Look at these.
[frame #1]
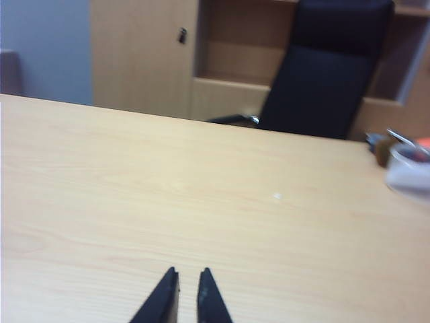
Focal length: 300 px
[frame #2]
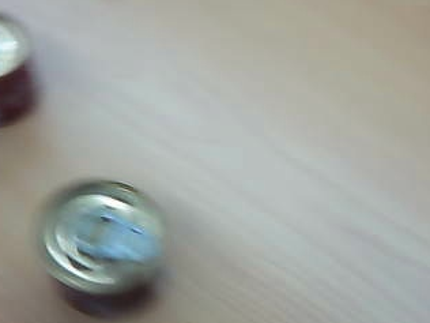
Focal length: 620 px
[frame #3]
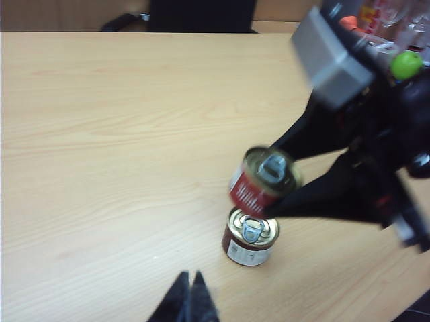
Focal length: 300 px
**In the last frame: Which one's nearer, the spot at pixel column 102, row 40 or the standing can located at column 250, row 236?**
standing can located at column 250, row 236

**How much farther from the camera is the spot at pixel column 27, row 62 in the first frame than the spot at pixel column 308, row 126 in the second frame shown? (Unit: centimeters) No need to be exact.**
191

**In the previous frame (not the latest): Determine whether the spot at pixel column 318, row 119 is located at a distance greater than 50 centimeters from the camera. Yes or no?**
No.

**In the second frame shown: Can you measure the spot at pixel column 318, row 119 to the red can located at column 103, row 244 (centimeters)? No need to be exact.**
16

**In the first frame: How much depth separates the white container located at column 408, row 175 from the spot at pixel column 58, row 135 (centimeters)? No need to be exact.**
10

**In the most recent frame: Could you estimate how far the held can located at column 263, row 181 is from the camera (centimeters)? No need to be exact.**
26

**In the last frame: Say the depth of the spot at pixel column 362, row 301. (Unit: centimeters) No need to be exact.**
31

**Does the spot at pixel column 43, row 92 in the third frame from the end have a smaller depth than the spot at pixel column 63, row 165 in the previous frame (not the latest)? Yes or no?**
No.

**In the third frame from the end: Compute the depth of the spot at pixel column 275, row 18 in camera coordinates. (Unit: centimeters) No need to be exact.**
186

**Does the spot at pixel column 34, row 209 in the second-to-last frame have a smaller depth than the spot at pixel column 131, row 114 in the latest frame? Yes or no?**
Yes.

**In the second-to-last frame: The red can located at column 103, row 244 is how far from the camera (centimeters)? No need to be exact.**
27

